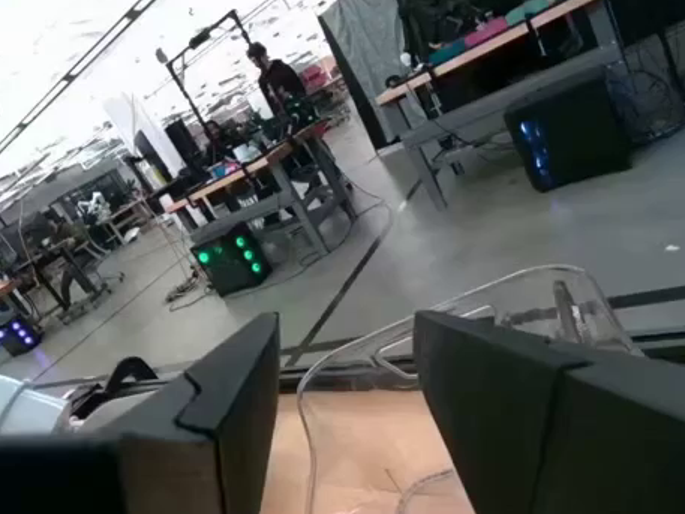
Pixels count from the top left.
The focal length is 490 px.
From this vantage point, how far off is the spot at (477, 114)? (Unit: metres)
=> The spot at (477, 114) sits 2.859 metres from the camera.
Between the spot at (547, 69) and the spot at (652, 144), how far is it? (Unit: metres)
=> Taking depth into account, the spot at (652, 144) and the spot at (547, 69) are 0.672 metres apart.
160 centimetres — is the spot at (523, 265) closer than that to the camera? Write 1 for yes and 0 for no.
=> 0
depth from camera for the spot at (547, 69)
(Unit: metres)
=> The distance between the lens and the spot at (547, 69) is 2.605 metres.
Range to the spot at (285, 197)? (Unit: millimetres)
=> The spot at (285, 197) appears at a camera distance of 3464 millimetres.
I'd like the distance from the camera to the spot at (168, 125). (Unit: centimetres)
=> The spot at (168, 125) lies at roughly 431.8 centimetres from the camera.
